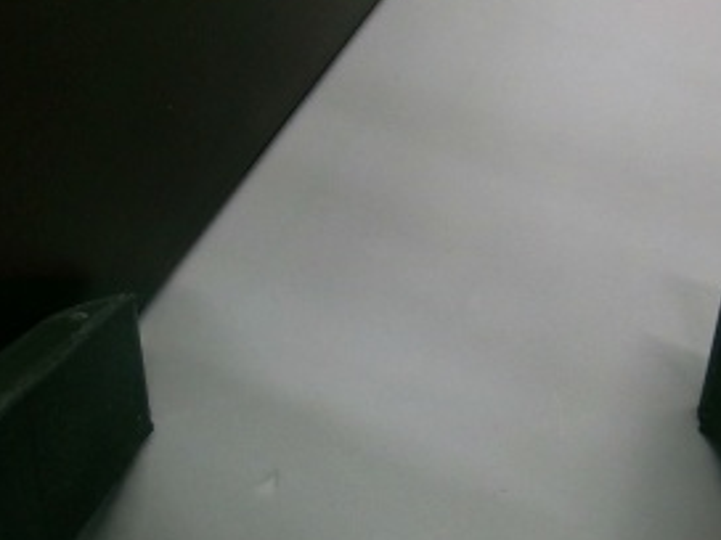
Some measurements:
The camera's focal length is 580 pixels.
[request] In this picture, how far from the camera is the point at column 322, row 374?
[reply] The point at column 322, row 374 lies at roughly 9.4 cm from the camera.
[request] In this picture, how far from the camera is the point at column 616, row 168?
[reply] The point at column 616, row 168 lies at roughly 11.7 cm from the camera.
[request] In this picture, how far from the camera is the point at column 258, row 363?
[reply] The point at column 258, row 363 lies at roughly 9.5 cm from the camera.
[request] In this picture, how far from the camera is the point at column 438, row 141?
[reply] The point at column 438, row 141 lies at roughly 12.2 cm from the camera.
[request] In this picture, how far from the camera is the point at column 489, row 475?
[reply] The point at column 489, row 475 lies at roughly 8.6 cm from the camera.
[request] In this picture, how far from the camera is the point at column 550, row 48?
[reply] The point at column 550, row 48 lies at roughly 13.7 cm from the camera.
